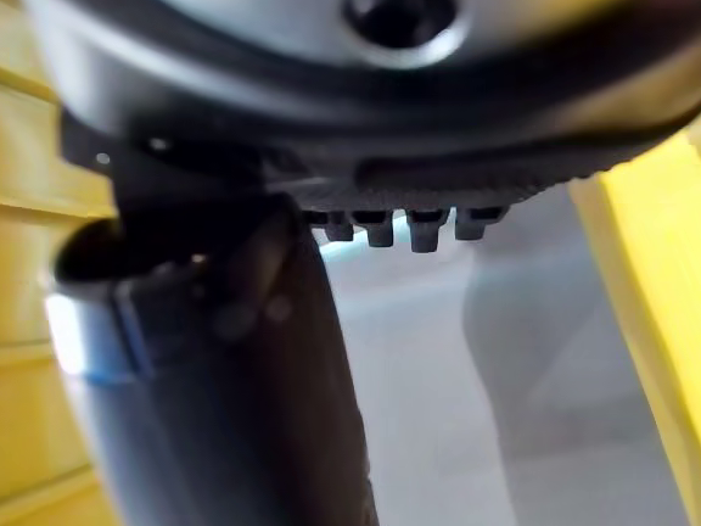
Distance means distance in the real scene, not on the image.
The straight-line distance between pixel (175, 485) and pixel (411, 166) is 0.07 metres.
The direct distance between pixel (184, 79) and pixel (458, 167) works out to 0.05 metres.
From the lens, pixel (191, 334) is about 0.06 metres away.
